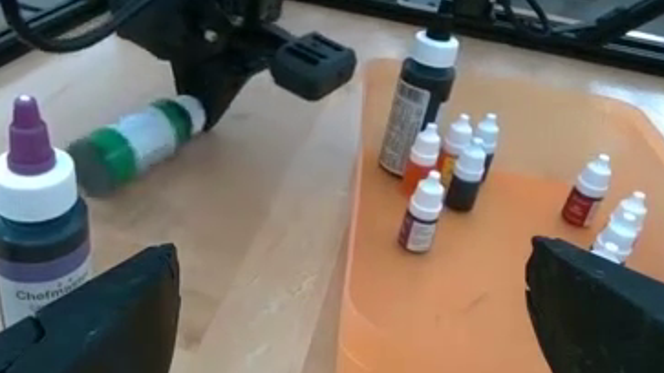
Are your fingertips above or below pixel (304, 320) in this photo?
above

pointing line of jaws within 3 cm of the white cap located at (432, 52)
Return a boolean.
false

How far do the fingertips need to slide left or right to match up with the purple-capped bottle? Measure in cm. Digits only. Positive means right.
-9.9

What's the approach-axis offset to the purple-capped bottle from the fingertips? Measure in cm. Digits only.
8.6

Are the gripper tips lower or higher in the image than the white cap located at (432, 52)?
lower

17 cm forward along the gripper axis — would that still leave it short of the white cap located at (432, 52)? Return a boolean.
true

